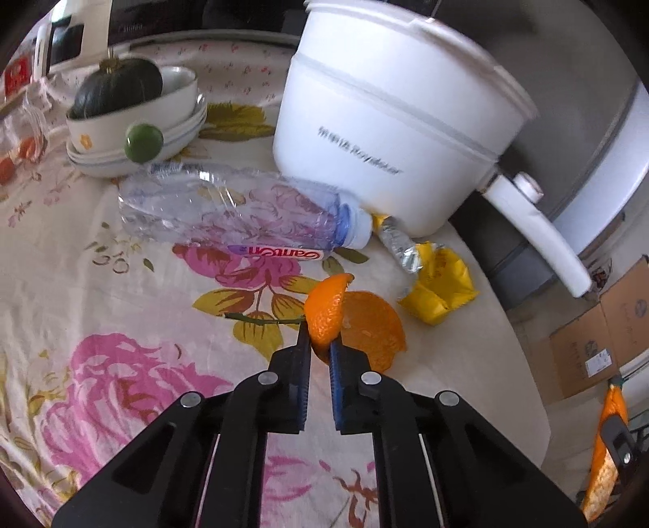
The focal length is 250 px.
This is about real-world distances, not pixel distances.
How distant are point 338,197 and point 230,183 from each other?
0.236 feet

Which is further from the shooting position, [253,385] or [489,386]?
[489,386]

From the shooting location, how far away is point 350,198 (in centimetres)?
17.6

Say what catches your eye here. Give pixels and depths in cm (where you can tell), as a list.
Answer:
- floral tablecloth [102,252]
- crushed clear bottle [227,211]
- crumpled yellow wrapper [442,284]: 19.5 cm
- orange peel [325,313]: 10.5 cm

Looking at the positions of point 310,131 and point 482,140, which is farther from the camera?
point 310,131

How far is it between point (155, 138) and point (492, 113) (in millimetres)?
228

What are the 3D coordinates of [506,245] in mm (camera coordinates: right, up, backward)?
(300, 38, -320)

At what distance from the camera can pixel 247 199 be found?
145 mm

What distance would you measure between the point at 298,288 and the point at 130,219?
0.130m

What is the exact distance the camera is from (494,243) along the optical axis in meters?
0.342

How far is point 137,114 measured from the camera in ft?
0.428

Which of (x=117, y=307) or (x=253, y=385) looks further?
(x=117, y=307)

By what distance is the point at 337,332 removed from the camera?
0.105m

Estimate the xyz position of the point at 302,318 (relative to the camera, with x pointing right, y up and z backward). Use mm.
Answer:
(-11, -32, -159)

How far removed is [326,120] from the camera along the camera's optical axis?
153 millimetres

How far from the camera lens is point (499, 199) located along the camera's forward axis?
19.1 centimetres

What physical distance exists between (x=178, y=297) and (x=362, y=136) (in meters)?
0.158

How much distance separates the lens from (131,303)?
126mm
